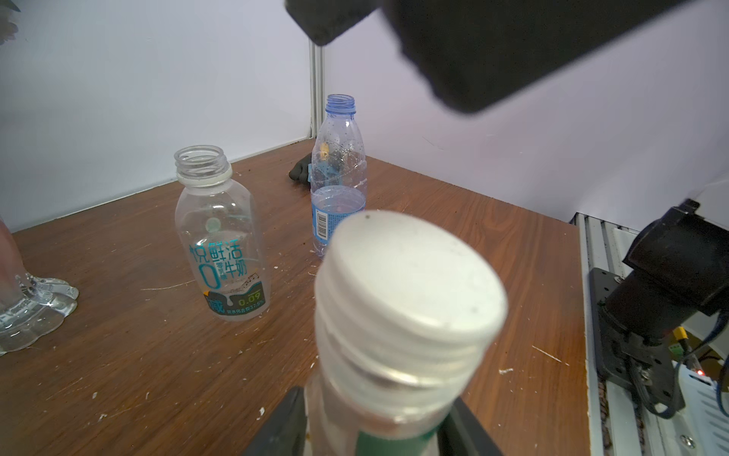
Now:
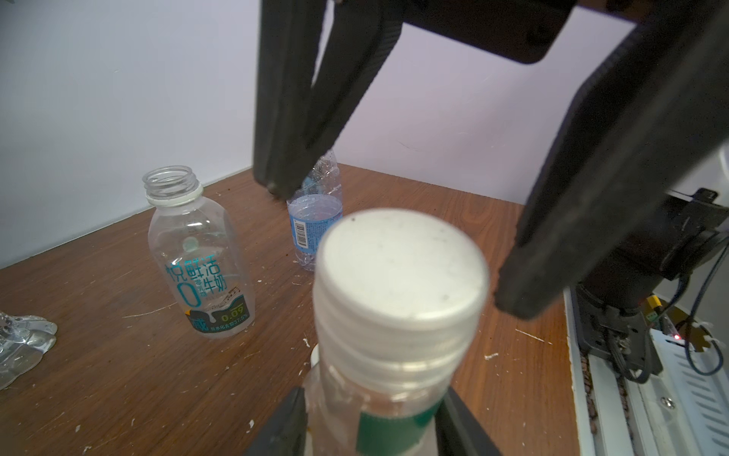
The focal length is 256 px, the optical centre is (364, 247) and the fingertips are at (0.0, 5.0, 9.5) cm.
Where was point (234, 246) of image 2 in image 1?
[257, 232]
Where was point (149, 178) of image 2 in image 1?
[180, 156]
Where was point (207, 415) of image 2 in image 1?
[218, 397]
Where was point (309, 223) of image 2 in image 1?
[331, 214]
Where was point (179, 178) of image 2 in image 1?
[210, 158]
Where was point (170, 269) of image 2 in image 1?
[194, 250]
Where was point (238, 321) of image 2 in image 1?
[254, 306]
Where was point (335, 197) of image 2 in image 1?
[360, 190]
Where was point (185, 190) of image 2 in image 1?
[215, 171]
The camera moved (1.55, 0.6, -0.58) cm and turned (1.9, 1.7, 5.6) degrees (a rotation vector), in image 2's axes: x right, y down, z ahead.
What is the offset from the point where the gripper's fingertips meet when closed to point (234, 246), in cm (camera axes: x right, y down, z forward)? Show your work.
Same point in image 1: (257, 232)
Lens distortion: small, but non-square pixels can throw off triangulation
Estimated depth ≈ 24.8 cm
Right of the camera = (x - centre x) · depth / focal length = (234 - 364) · 24.8 / 256 = -12.6 cm
Down from the camera = (y - centre y) · depth / focal length = (246 - 247) · 24.8 / 256 = -0.1 cm
Offset = (right, down, depth) - fingertips = (-12.6, -0.1, 24.8) - (0.0, 5.0, 9.5) = (-12.6, -5.1, 15.3) cm
If I closed now, would that point be between the fingertips? no
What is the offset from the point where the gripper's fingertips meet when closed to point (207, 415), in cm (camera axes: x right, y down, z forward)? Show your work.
Same point in image 1: (218, 397)
Lens distortion: small
Without the rotation = (218, 397) rotated by (-1.9, -1.7, -5.6) degrees = (221, 426)
Shift in x = 221 - 207 = 14 px
Pixels from centre = 221 - 364 = -143 px
Depth = (focal length · move right - pixels from centre · move ahead) / shift = (256 · 1.55 - (-143) · (-0.58)) / 14 = (396.8 - 82.94) / 14 = 313.86 / 14 = 22.4 cm
Right of the camera ≈ -13.9 cm
Down from the camera ≈ 13.7 cm
Offset = (right, down, depth) - fingertips = (-13.9, 13.7, 22.4) - (0.0, 5.0, 9.5) = (-13.9, 8.7, 12.9) cm
If I closed now, would that point be between the fingertips? no
